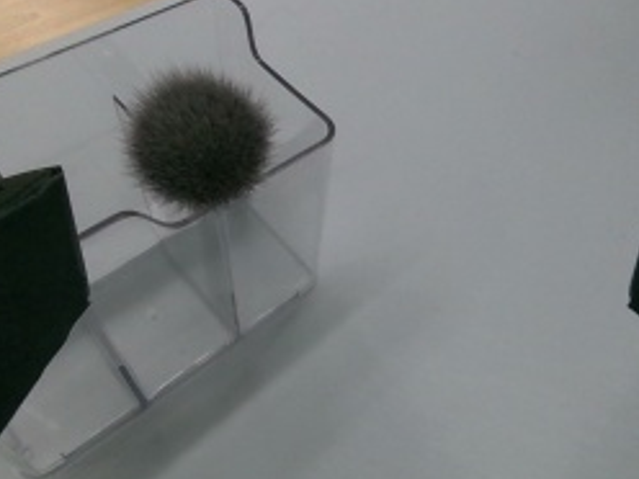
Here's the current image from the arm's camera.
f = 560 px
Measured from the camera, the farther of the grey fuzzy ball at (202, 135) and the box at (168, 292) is the box.
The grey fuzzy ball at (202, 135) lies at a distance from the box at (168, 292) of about eighty-six millimetres.
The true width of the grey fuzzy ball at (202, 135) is twenty-seven millimetres.
